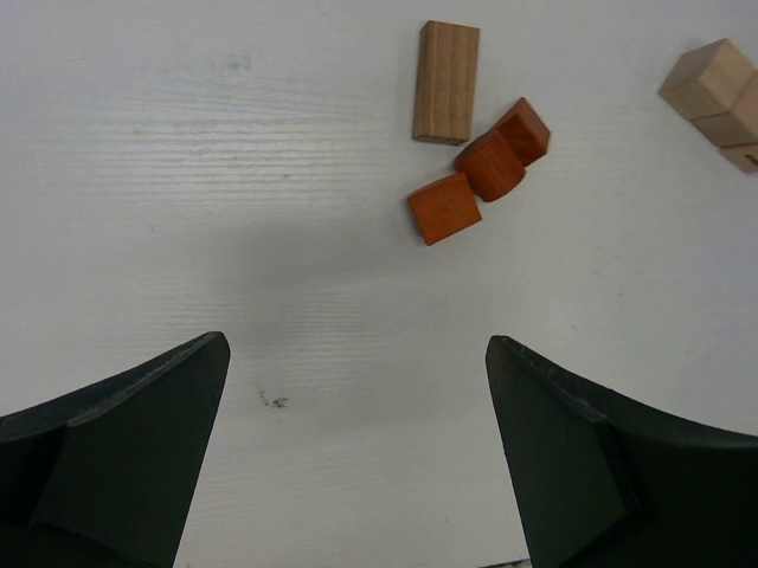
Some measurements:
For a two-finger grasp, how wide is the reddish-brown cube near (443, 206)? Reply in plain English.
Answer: A gripper closing on the reddish-brown cube near (443, 206) needs an opening of about 3.6 cm.
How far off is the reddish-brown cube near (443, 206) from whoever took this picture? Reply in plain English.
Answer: Along the camera's viewing axis, the reddish-brown cube near (443, 206) is 25.4 cm out.
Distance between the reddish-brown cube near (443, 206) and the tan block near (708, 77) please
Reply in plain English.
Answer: In the real scene, the reddish-brown cube near (443, 206) and the tan block near (708, 77) are separated by 17.1 cm, point to point.
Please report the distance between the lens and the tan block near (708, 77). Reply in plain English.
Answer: The z-distance from the camera to the tan block near (708, 77) is 26.2 cm.
